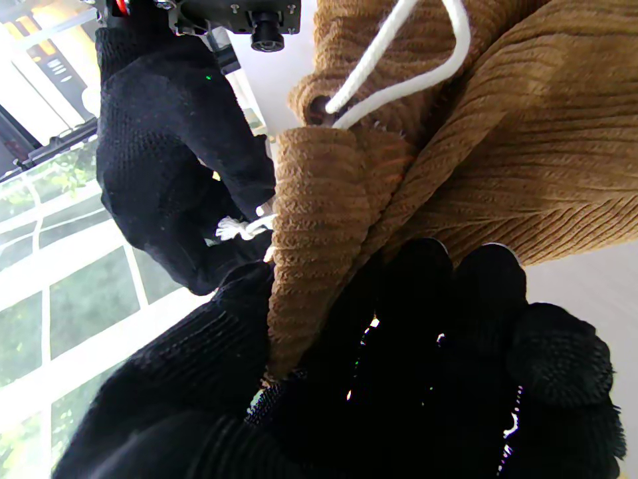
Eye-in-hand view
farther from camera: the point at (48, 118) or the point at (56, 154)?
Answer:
The point at (48, 118) is the more distant one.
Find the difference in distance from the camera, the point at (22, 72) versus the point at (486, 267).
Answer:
Just about 252.8 centimetres.
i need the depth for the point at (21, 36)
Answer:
It's about 249.7 centimetres away.
